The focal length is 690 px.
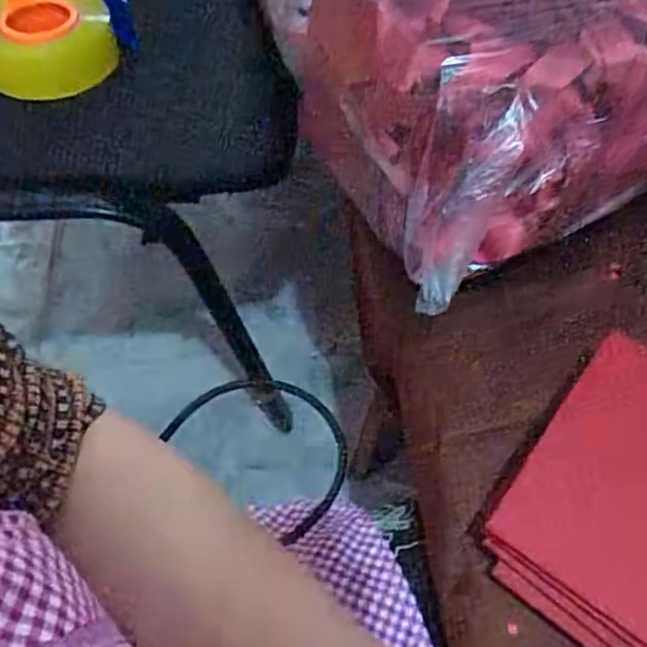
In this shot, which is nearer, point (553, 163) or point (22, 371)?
point (22, 371)

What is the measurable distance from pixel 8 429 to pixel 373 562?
219mm

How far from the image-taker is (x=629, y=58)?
355 millimetres

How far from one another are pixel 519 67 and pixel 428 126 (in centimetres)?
5.5

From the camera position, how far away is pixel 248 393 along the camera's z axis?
0.927m

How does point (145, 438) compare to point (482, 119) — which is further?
point (482, 119)

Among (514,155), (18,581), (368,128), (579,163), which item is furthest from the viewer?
(368,128)

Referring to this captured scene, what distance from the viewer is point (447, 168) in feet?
1.192

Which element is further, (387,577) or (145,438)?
(387,577)

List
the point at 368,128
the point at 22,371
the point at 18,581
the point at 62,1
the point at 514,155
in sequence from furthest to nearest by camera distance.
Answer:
the point at 62,1
the point at 368,128
the point at 514,155
the point at 22,371
the point at 18,581

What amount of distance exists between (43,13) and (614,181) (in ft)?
1.809

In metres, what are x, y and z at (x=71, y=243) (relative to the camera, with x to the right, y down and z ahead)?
(-0.359, -0.116, 1.012)

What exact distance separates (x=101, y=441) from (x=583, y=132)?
28.5cm

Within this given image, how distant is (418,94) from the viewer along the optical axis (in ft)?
1.191

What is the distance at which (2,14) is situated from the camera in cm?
63.6

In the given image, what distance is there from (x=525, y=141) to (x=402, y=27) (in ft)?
0.323

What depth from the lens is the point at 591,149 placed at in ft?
1.206

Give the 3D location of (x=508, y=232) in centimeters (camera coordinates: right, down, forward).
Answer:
(10.5, -5.2, 38.6)

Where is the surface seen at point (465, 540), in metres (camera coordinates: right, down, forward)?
(0.073, 0.111, 0.357)

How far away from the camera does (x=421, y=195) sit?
1.212 ft

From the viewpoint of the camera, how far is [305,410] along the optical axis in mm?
916

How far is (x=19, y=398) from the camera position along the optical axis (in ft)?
0.871

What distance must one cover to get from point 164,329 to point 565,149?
29.31 inches
